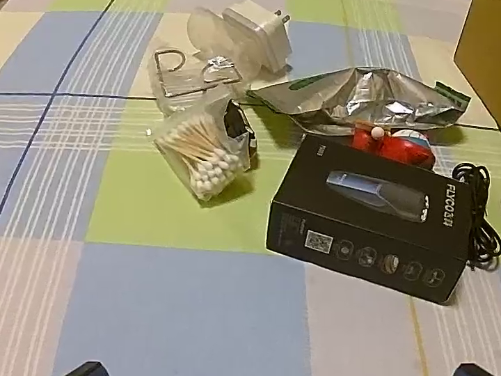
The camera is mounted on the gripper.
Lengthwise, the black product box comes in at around 123 mm.
